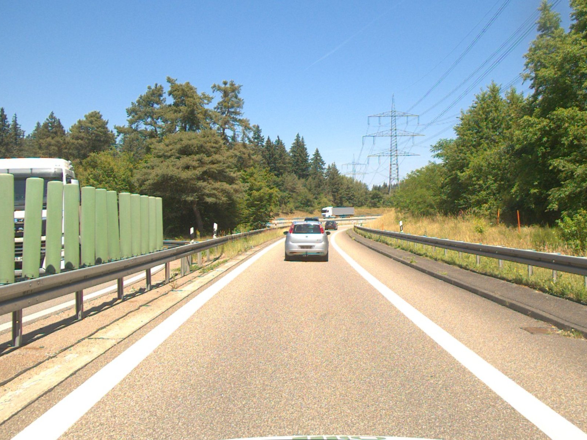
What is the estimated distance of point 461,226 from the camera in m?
34.6

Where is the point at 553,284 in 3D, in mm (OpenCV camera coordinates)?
(5017, 1190, 11302)

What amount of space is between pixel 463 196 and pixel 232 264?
30369mm

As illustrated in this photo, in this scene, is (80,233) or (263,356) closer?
(263,356)

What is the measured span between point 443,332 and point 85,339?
15.6ft

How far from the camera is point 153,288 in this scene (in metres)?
13.2

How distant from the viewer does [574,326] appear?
27.1 ft

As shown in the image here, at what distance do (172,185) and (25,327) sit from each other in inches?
1534

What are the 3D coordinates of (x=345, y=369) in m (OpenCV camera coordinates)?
(0.53, 1.47, 6.14)

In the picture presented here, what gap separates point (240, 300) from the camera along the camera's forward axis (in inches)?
442

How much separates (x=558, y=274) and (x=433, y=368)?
7709 mm

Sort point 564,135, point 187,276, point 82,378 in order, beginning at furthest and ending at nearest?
1. point 564,135
2. point 187,276
3. point 82,378

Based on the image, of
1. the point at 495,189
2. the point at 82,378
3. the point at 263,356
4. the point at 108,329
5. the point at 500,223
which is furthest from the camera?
the point at 495,189

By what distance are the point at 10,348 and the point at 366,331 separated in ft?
14.7

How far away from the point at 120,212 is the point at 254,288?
3.44m

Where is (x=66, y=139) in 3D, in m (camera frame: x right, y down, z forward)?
(-29.79, -10.04, 78.65)

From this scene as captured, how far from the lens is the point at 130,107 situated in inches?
2307

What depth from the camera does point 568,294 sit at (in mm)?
10674

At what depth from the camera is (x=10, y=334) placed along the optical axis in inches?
313

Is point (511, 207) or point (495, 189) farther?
point (495, 189)

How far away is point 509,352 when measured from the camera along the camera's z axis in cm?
697

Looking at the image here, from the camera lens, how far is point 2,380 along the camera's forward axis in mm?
5601

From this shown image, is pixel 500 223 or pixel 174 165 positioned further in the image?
pixel 174 165
